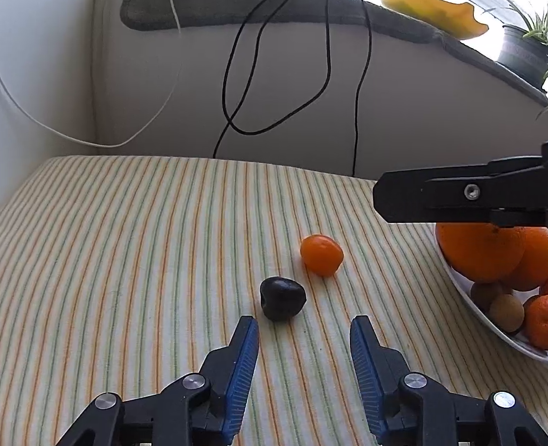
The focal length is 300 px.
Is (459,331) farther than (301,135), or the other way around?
(301,135)

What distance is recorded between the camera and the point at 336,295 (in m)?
0.19

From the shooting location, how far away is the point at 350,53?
348 millimetres

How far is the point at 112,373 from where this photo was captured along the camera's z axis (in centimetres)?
12.3

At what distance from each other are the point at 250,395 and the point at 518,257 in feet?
0.63

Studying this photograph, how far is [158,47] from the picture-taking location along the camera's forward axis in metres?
0.32

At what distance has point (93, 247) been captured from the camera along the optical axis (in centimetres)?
18.2

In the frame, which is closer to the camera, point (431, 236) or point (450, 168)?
point (450, 168)

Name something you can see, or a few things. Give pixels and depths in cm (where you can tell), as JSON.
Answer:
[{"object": "grey mat", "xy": [237, 3], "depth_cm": 30.2}, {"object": "striped tablecloth", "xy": [114, 264], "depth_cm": 17.5}, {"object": "dark plum", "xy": [282, 299], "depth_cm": 15.9}, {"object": "potted plant", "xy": [537, 43]}, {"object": "small mandarin", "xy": [322, 255], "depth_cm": 18.8}, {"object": "yellow dish", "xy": [434, 11], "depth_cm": 32.2}]

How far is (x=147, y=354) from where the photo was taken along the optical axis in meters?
0.14

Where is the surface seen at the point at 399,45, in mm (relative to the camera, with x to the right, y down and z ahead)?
(166, -253, 342)

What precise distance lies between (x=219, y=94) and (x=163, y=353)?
329 mm

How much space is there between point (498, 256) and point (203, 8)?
0.40 meters

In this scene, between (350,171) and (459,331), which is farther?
(350,171)

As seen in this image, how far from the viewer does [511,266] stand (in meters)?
0.15

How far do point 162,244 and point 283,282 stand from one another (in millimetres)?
89

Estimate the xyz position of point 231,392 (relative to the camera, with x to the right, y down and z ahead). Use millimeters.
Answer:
(-13, 46, 74)

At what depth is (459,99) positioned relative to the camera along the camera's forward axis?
0.40 metres
